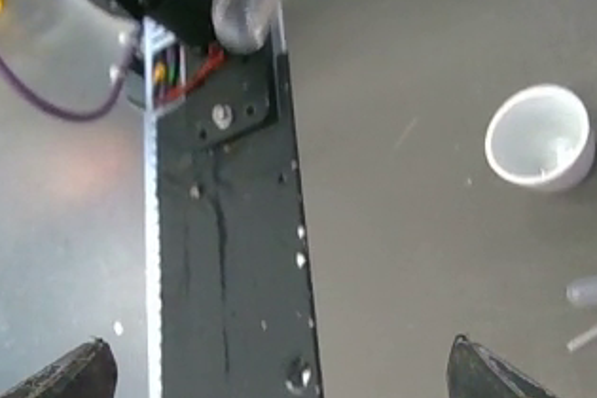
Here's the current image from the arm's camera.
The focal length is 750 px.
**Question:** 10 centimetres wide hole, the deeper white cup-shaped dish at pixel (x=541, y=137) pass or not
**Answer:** Yes

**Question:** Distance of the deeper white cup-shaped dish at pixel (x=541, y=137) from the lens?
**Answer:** Approximately 13.6 inches

